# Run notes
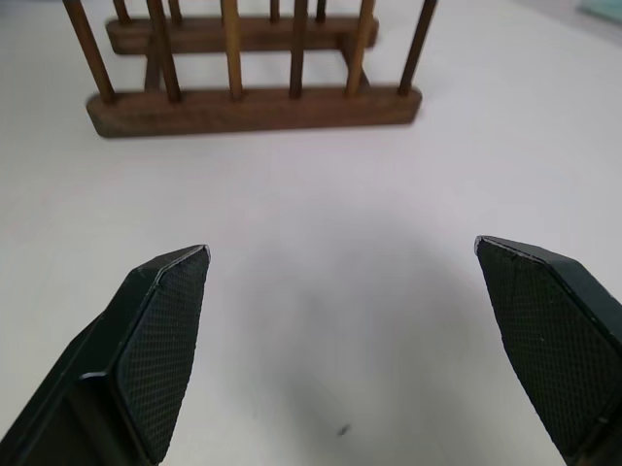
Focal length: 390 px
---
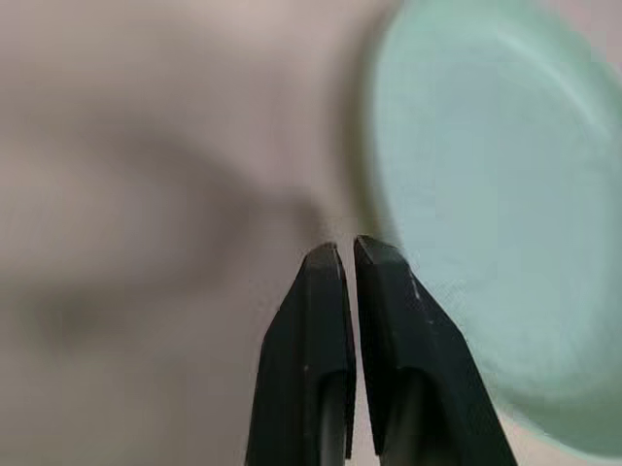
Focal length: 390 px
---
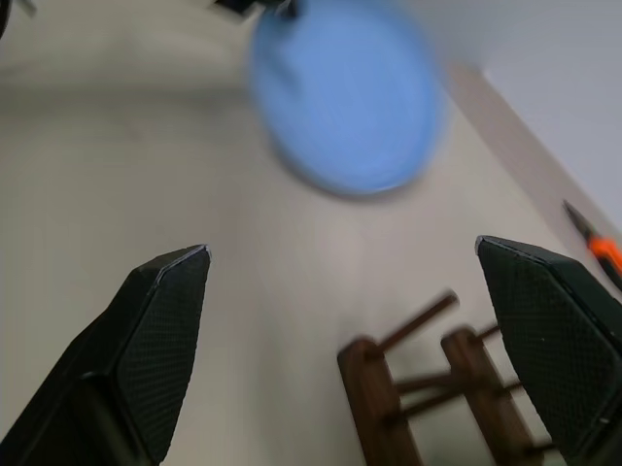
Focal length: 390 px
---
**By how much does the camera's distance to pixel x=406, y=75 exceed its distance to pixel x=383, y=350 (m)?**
Pixel x=406, y=75 sits deeper in the scene than pixel x=383, y=350, by 0.145 m.

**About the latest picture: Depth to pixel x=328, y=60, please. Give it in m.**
The range from the camera to pixel x=328, y=60 is 0.343 m.

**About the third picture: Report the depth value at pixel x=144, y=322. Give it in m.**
Pixel x=144, y=322 sits 0.065 m from the camera.

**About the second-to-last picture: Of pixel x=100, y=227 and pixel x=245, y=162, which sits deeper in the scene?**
Ranking pixel x=100, y=227 and pixel x=245, y=162 by depth, the farther comes out as pixel x=245, y=162.

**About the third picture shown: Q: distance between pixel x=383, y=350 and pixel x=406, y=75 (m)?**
Measured in 3D, the distance from pixel x=383, y=350 to pixel x=406, y=75 is 0.278 m.

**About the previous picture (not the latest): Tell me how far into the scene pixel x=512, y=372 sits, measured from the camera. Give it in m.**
Pixel x=512, y=372 lies at roughly 0.138 m from the camera.

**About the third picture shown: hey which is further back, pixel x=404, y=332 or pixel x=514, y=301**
Of pixel x=404, y=332 and pixel x=514, y=301, the one sitting further away is pixel x=404, y=332.

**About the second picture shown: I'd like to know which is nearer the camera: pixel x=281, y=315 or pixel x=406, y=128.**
Depth-wise, of pixel x=281, y=315 and pixel x=406, y=128, the nearer is pixel x=281, y=315.

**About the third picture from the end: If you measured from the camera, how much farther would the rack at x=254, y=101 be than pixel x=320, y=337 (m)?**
The depth gap between pixel x=320, y=337 and the farther rack at x=254, y=101 is 0.074 m.

